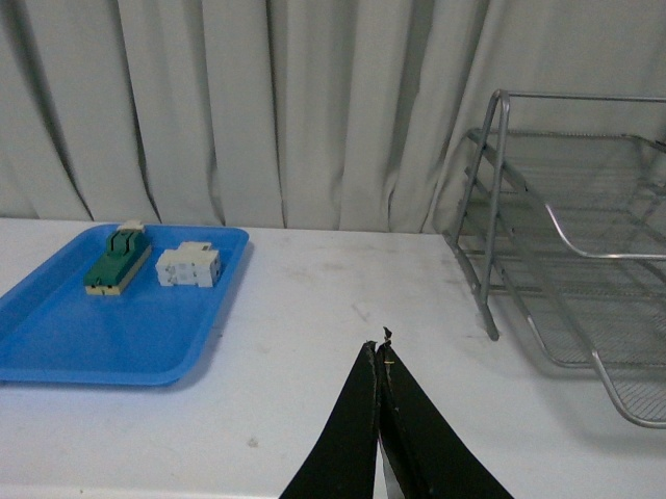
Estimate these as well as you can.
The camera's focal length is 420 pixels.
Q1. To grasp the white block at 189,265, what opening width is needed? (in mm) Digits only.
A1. 82

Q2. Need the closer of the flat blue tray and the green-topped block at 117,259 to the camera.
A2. flat blue tray

